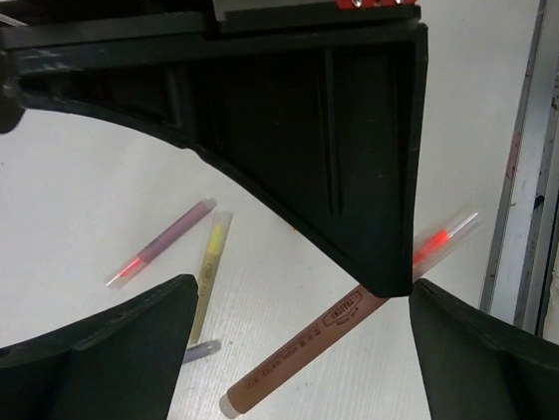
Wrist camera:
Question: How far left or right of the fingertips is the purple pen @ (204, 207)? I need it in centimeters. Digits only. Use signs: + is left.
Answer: 9.6

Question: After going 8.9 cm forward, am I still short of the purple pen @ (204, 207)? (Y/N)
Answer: Y.

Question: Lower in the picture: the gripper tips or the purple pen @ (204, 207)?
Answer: The gripper tips.

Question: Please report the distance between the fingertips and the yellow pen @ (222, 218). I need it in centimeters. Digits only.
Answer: 22.2

